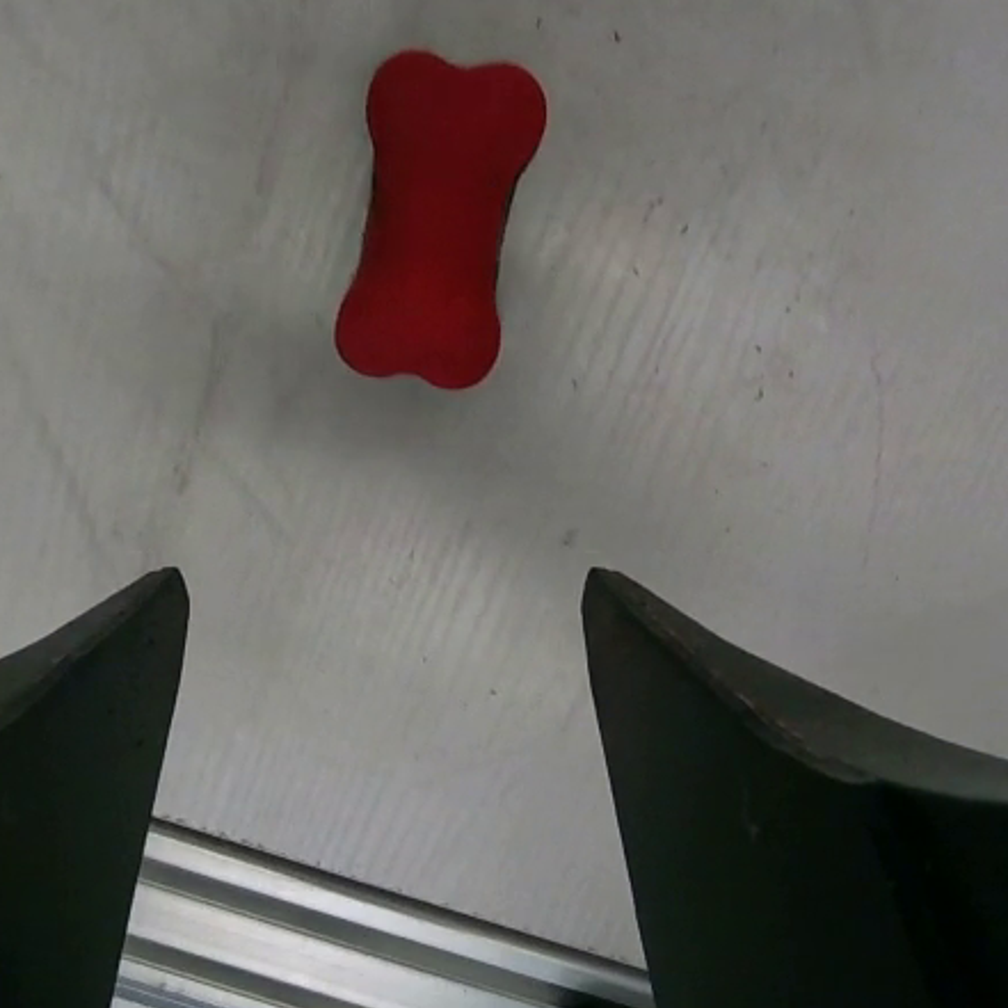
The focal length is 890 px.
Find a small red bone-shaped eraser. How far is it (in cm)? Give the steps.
Position in the image: (456, 131)
Edge pixels: (416, 376), (463, 67)
Size in pixels = √((463 − 416)² + (376 − 67)²) = 313 px
True size ≈ 6.8 cm
Distance from the camera = focal length × true size / size in pixels = 890 × 6.8 / 313 = 19.3 cm
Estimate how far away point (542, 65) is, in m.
0.21
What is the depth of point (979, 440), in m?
0.23
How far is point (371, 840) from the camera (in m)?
0.27
